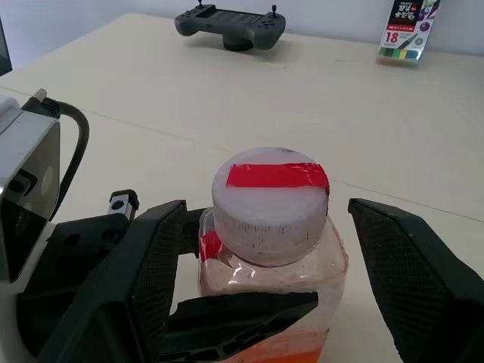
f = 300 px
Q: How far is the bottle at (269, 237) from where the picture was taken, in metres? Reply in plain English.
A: From where the picture was taken, the bottle at (269, 237) is about 0.090 m away.
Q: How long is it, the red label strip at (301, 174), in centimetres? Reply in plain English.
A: Judging from the image, the red label strip at (301, 174) is about 3.2 cm long.
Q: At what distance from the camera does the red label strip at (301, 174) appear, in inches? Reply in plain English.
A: The distance from the camera to the red label strip at (301, 174) is 3.8 in.
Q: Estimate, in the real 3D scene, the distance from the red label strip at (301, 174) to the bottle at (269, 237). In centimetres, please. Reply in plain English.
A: The red label strip at (301, 174) and the bottle at (269, 237) sit about 2.3 cm from each other.
